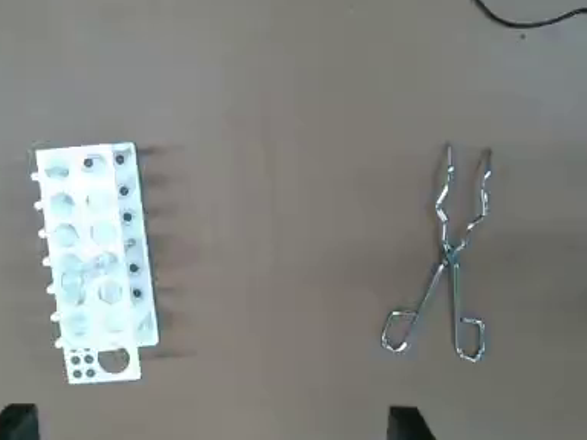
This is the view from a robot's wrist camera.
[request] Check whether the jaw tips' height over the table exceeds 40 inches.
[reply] No.
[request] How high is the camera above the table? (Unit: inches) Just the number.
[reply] 24.5
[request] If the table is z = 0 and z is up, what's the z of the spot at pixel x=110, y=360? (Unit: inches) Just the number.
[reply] 3.4
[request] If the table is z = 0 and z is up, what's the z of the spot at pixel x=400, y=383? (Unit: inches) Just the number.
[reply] 0.0
